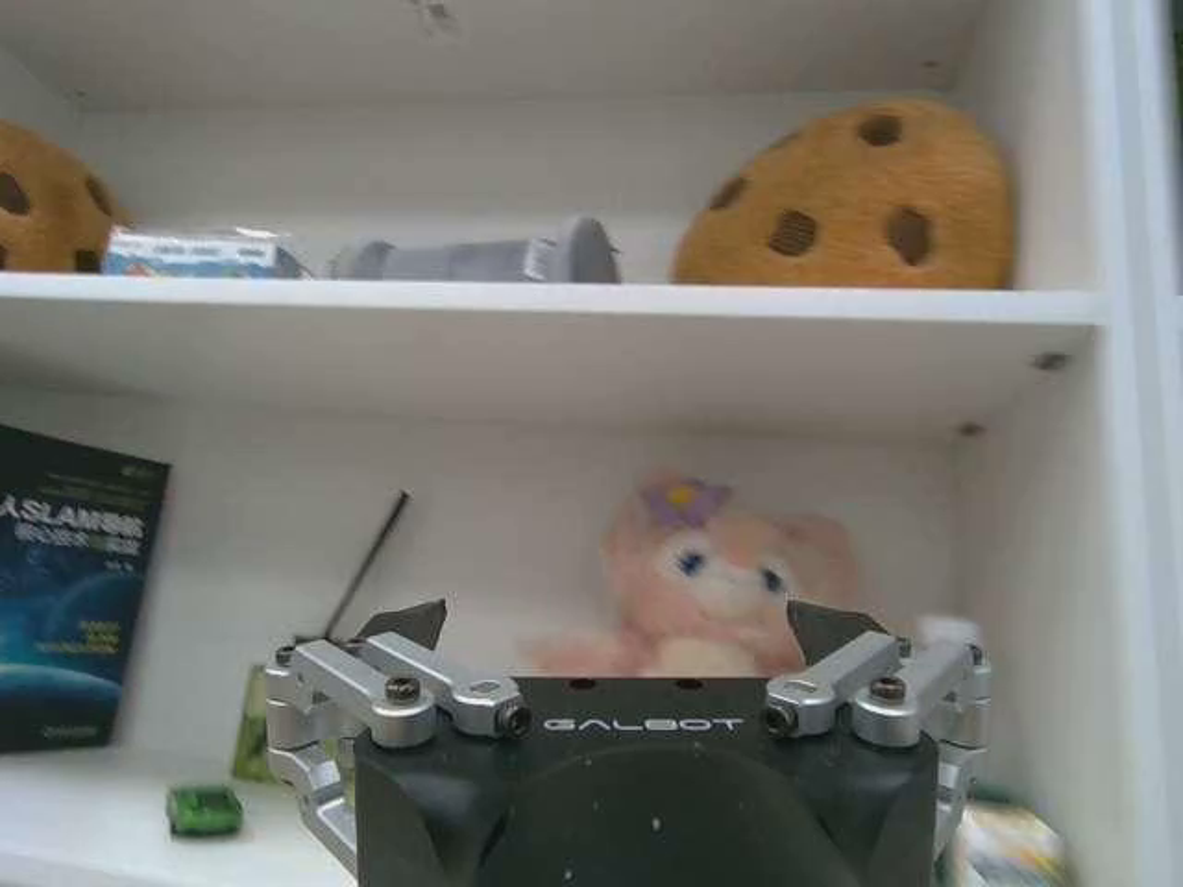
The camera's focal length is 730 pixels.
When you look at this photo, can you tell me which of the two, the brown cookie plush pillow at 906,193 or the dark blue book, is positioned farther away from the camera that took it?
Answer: Probably the dark blue book.
